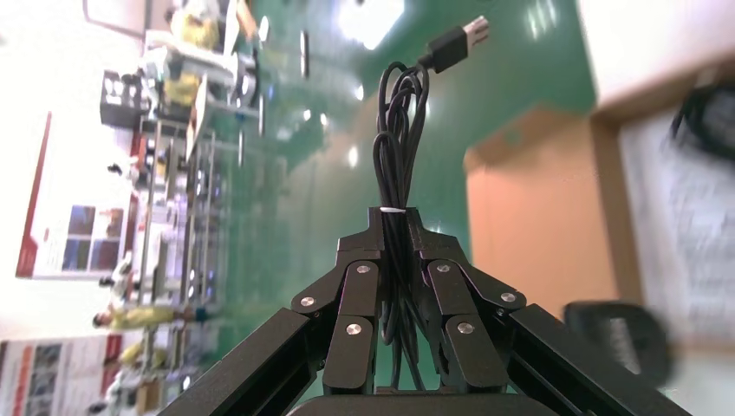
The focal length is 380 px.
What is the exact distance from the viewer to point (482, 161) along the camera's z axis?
53.6 centimetres

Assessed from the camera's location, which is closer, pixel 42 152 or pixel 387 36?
pixel 387 36

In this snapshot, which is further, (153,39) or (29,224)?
(29,224)

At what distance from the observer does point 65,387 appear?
13.976 ft

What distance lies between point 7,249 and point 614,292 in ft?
19.356

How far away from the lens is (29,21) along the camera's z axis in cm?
451.3

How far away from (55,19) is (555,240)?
6.311 meters

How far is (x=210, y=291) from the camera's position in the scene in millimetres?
4960

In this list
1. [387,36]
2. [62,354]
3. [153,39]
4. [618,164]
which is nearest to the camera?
[618,164]

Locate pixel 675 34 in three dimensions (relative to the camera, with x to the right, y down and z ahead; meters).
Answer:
(0.316, -0.184, 0.386)

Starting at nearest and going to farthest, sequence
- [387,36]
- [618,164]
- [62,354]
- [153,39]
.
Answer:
[618,164]
[387,36]
[153,39]
[62,354]

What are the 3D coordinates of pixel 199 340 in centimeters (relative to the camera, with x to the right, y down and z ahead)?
(-208.5, 157.3, 462.6)

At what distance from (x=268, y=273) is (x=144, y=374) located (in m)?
2.457

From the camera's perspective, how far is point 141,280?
4.528 m

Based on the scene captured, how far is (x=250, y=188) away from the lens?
13.291ft

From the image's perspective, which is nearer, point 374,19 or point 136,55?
point 374,19

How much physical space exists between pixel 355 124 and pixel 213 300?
359.7 cm

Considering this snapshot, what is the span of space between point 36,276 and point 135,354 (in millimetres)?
1488

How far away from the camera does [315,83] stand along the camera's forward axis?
2.878 meters

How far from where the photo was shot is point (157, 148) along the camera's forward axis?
4791mm

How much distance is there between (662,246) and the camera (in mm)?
370

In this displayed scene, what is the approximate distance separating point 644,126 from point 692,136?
0.051 metres

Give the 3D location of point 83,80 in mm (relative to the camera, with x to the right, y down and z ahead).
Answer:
(-3591, -1671, 4702)
